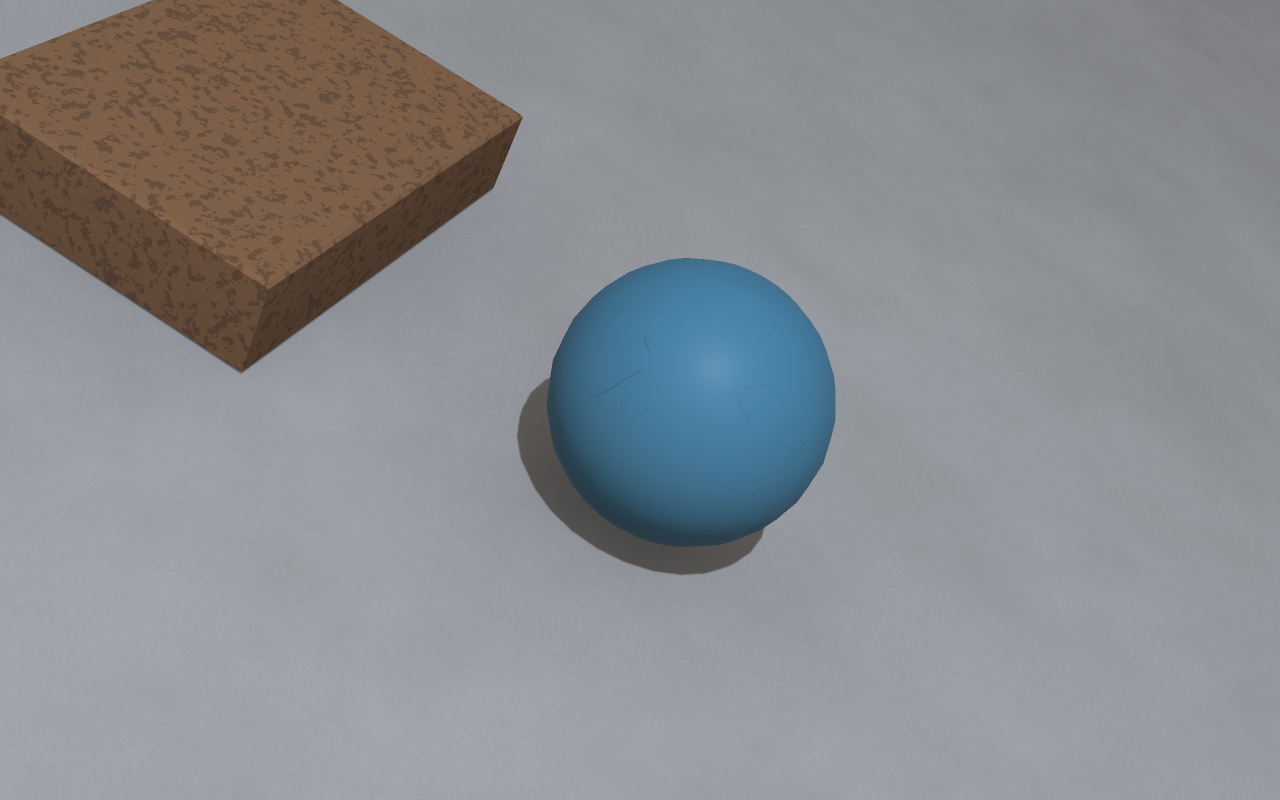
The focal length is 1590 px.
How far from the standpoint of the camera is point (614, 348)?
11.48 inches

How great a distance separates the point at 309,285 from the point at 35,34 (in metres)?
0.11

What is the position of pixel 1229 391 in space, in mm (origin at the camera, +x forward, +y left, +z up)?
(475, -176, 3)

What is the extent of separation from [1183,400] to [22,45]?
1.061 ft

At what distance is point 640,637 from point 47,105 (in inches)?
6.12

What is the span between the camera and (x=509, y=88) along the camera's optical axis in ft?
1.44

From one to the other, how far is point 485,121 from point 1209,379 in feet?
0.78

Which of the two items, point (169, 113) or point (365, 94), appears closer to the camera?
point (169, 113)

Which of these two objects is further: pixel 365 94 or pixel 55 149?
pixel 365 94

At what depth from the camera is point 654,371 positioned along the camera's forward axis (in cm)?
28.7

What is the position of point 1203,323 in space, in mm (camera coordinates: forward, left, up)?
(503, -178, 24)

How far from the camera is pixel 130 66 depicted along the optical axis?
333 mm

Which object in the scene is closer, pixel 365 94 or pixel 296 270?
pixel 296 270

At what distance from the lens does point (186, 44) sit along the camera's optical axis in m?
0.35

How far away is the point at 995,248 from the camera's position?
48.4 centimetres

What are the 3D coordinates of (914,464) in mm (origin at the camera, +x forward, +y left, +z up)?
(380, -66, -15)

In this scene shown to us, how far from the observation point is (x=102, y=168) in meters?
0.30

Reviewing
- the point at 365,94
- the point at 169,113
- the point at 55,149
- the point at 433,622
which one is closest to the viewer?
the point at 433,622

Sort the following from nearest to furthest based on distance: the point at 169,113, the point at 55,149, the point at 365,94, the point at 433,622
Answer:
the point at 433,622, the point at 55,149, the point at 169,113, the point at 365,94

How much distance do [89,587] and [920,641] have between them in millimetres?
167

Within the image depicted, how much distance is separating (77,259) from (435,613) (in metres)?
0.10

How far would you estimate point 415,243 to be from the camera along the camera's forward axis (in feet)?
1.20

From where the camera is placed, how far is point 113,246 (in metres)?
0.31
